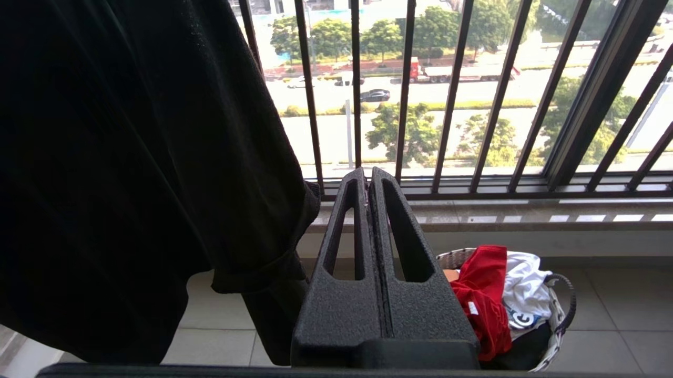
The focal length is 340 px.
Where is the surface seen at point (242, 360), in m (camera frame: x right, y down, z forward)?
(-0.311, 0.554, 1.107)

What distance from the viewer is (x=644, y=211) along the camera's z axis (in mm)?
1081

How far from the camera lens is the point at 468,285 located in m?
0.858

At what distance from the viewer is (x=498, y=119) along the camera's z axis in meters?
0.994

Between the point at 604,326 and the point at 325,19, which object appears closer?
the point at 325,19

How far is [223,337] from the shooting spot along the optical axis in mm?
1165

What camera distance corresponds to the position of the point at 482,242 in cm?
116.1

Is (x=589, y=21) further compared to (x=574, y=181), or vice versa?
(x=574, y=181)

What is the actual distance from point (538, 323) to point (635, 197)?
64.2cm

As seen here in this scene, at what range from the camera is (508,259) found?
0.903 metres

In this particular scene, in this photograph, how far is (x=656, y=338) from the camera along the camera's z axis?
106.9 centimetres

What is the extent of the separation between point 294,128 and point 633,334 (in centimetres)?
125.9

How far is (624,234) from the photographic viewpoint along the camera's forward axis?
1.103 metres

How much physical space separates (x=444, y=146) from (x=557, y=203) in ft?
1.512

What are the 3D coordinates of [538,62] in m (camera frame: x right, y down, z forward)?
(0.514, -0.331, 0.868)

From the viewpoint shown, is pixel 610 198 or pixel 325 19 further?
pixel 610 198

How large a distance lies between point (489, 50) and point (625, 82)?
0.400 meters
